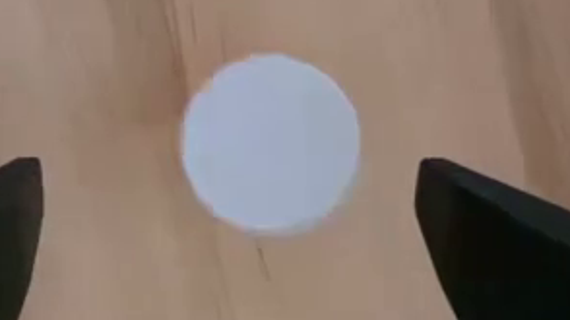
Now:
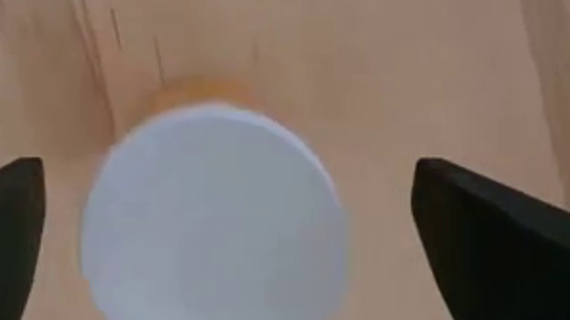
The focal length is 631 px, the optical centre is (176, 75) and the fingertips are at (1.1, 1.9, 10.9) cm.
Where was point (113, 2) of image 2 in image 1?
[194, 4]
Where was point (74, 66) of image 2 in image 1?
[162, 55]
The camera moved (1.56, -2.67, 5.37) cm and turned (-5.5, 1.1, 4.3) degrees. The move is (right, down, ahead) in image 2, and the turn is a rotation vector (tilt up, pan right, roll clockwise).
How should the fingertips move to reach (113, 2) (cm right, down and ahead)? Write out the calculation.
Same point in image 1: (194, 4)
Lens distortion: small
Without the rotation = (194, 4) rotated by (5.5, -1.1, -4.3) degrees = (174, -59)
Shift in x = 174 - 113 = 61 px
Pixels from centre = 174 - 176 = -2 px
Depth = (focal length * move right - pixels from centre * move ahead) / shift = (631 * 1.56 - (-2) * 5.37) / 61 = (984.36 - (-10.74)) / 61 = 995.1 / 61 = 16.3 cm
Right of the camera = (x - centre x) * depth / focal length = (113 - 176) * 16.3 / 631 = -1.6 cm
Down from the camera = (y - centre y) * depth / focal length = (2 - 75) * 16.3 / 631 = -1.9 cm
From the fingertips = (right, down, depth) - fingertips = (-1.6, -1.9, 16.3) - (1.1, 1.9, 10.9) = (-2.7, -3.8, 5.4) cm
Between the fingers? no
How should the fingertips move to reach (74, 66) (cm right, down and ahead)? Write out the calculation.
Same point in image 1: (162, 55)
Lens distortion: small
Without the rotation = (162, 55) rotated by (5.5, -1.1, -4.3) degrees = (146, -4)
Shift in x = 146 - 74 = 72 px
Pixels from centre = 146 - 176 = -30 px
Depth = (focal length * move right - pixels from centre * move ahead) / shift = (631 * 1.56 - (-30) * 5.37) / 72 = (984.36 - (-161.1)) / 72 = 1145.46 / 72 = 15.9 cm
Right of the camera = (x - centre x) * depth / focal length = (74 - 176) * 15.9 / 631 = -2.6 cm
Down from the camera = (y - centre y) * depth / focal length = (66 - 75) * 15.9 / 631 = -0.2 cm
From the fingertips = (right, down, depth) - fingertips = (-2.6, -0.2, 15.9) - (1.1, 1.9, 10.9) = (-3.7, -2.1, 5.0) cm
Between the fingers? no
